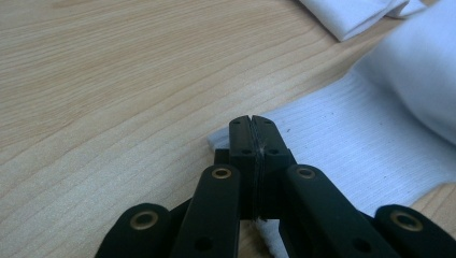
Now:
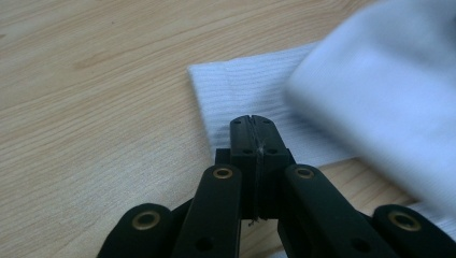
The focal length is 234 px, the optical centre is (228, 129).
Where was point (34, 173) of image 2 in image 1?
[11, 87]
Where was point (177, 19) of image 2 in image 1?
out of view
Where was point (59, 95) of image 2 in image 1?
[36, 27]
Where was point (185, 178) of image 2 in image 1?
[154, 94]
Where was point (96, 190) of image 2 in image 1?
[72, 101]
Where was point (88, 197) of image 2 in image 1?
[64, 106]
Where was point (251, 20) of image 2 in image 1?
out of view
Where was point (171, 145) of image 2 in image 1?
[142, 69]
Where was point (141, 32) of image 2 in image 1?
out of view
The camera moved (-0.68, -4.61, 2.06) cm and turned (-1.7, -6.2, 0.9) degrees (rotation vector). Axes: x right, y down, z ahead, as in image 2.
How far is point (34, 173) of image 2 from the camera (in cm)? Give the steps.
Same point in image 1: (11, 87)
Lens distortion: small
With the camera's turn undone = (11, 87) rotated by (1.7, 6.2, -0.9) degrees = (52, 87)
Parallax in y = 87 − 173 = -86 px
Pixels from centre = 87 − 129 = -42 px
Depth = (focal length × move down − pixels from centre × move ahead) / parallax = (234 × (-4.61) − (-42) × 2.06) / (-86) = (-1078.74 − (-86.52)) / (-86) = -992.22 / (-86) = 11.5 cm
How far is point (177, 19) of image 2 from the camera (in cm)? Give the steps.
Same point in image 1: out of view, so can't triangulate
Depth ≈ 15.7 cm
